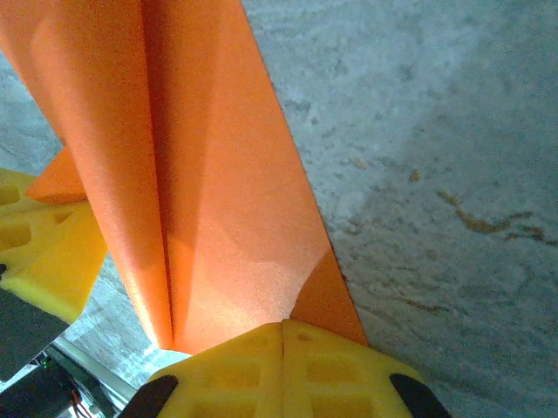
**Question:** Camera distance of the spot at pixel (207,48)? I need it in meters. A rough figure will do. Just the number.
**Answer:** 0.06

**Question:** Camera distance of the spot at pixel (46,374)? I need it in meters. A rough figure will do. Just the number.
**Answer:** 0.39

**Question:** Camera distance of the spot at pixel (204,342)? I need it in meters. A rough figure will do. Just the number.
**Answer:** 0.13

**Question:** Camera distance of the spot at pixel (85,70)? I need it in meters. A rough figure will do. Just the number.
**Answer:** 0.06

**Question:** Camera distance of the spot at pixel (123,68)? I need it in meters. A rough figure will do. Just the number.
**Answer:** 0.07

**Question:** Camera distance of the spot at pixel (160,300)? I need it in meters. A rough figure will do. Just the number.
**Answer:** 0.12

